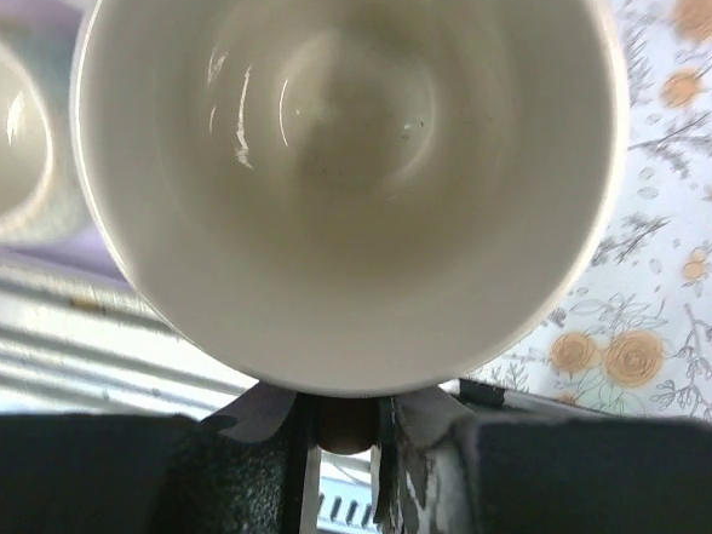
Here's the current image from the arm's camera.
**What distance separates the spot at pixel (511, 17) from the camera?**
That's 83 mm.

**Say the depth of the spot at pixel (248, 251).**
I'd say 98 mm.

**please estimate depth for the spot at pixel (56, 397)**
287 mm.

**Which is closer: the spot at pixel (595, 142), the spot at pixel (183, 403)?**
Should be the spot at pixel (595, 142).

